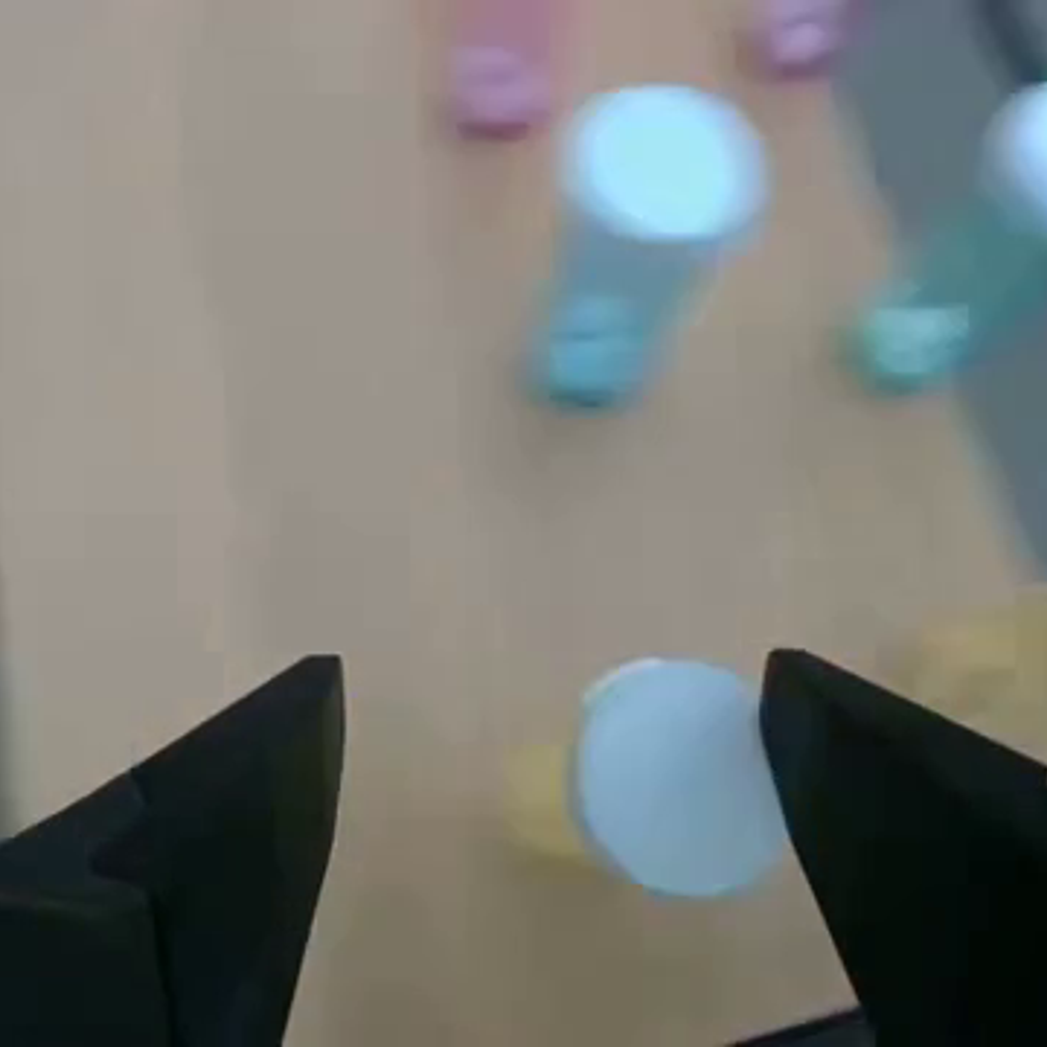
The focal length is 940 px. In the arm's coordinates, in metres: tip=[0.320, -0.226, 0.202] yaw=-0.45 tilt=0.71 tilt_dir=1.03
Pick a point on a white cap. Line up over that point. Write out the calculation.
White cap: pixel (673, 780)
Going straight down, the gripper lands at: (492, 752)
Error right in the image ≈ 0.015 m
Error up in the image ≈ -0.010 m
Image right, in the arm's axes = (cos(yaw), sin(yaw)) = (cos(-0.45), sin(-0.45)) = (0.900, -0.435)
Image up, in the arm's axes = (-sin(yaw), cos(yaw)) = (0.435, 0.900)
Move = error right · image right + error up · image up = 0.015 · (0.900, -0.435) + (-0.010) · (0.435, 0.900) = (0.009, -0.016) m
Target = tip + move = (0.320, -0.226) + (0.009, -0.016) = (0.329, -0.242) m
Distance to move = √(0.009² + (-0.016)²) = 0.018 m
Lined up to begin with (within 0.02 m)? 0.018 < 0.02, so yes
